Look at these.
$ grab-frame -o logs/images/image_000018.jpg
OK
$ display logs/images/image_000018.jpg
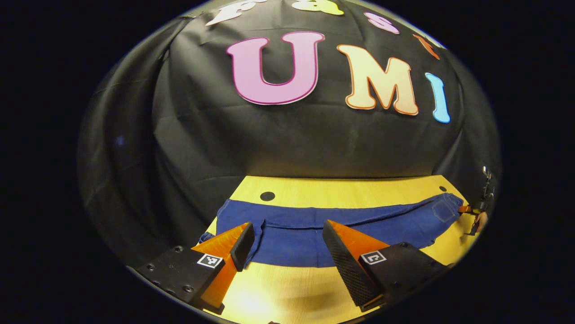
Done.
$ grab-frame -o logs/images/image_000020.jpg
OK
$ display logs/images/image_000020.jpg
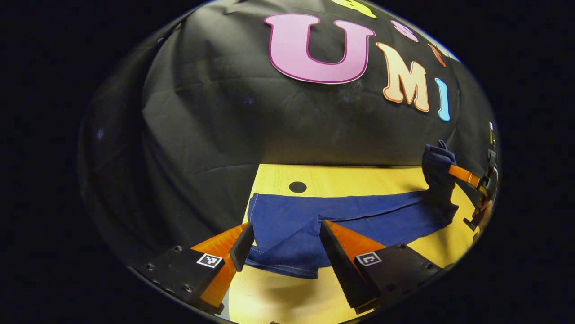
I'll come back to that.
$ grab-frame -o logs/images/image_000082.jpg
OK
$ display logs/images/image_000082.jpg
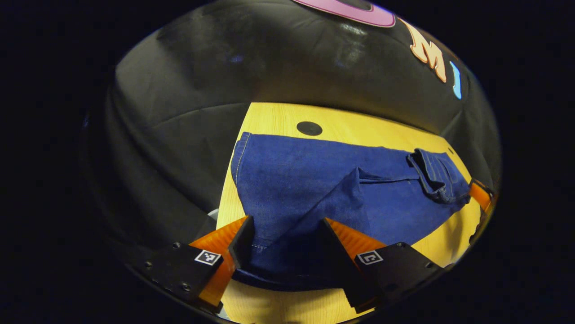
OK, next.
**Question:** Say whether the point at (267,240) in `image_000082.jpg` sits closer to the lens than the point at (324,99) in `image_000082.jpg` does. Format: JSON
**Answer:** {"result": true}

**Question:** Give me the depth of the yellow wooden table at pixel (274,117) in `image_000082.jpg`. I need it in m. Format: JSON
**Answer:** {"result_m": 0.316}

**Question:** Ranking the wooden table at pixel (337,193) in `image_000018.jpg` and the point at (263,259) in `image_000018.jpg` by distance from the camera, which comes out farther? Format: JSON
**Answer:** {"result": "wooden table at pixel (337,193) in `image_000018.jpg`"}

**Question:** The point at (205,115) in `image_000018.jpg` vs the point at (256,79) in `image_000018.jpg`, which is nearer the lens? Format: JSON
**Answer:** {"result": "point at (256,79) in `image_000018.jpg`"}

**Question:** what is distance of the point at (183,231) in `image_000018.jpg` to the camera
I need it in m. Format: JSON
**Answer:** {"result_m": 0.579}

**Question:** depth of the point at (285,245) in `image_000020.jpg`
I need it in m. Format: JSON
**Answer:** {"result_m": 0.245}

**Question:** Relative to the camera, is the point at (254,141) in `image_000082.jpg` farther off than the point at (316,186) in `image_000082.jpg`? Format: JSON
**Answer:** {"result": true}

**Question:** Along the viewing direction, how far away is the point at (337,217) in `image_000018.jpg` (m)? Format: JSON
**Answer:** {"result_m": 0.373}

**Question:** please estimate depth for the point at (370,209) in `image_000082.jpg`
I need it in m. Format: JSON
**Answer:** {"result_m": 0.156}

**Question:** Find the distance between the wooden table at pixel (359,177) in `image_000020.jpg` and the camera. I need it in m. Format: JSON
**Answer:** {"result_m": 0.481}

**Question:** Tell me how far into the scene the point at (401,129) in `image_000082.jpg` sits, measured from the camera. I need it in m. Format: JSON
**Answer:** {"result_m": 0.384}

